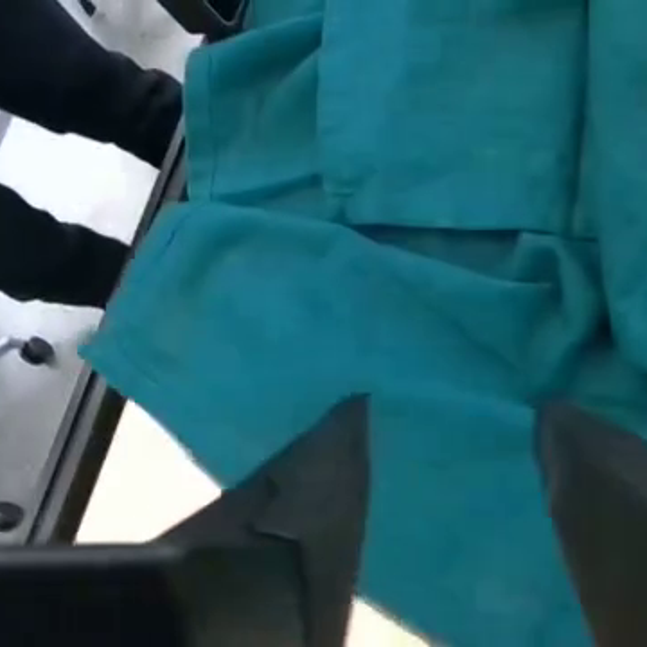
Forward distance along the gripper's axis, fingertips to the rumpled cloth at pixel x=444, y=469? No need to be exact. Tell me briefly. Still 7 centimeters.
